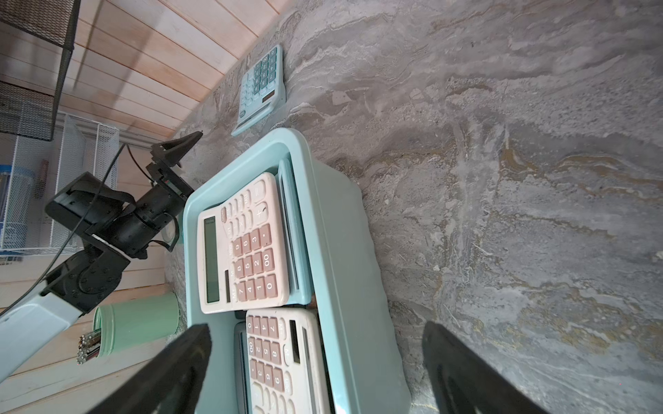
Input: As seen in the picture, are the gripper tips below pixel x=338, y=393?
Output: No.
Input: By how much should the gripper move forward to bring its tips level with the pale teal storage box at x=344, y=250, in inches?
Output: Roughly 4.0 in.
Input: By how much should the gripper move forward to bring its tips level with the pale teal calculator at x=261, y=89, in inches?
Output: Roughly 16.2 in.
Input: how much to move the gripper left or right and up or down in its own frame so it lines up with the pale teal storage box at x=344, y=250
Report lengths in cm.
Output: Right 2.1 cm, then down 3.7 cm.
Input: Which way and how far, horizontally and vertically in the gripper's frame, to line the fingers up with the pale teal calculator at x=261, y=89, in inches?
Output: Left 4.3 in, then up 2.9 in.
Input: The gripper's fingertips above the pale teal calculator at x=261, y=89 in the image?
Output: No.
